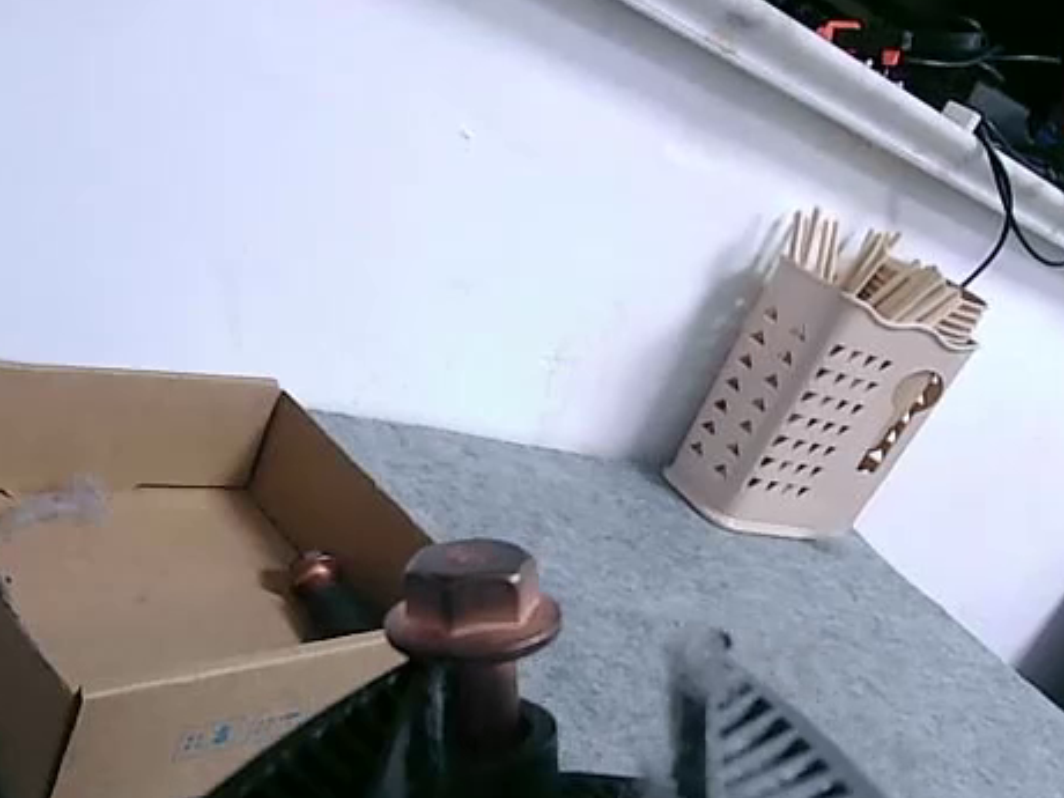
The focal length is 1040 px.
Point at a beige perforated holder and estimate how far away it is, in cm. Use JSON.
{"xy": [813, 417], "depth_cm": 64.9}
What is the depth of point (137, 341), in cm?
48.2
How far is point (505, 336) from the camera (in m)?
0.582
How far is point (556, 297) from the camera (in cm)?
58.4
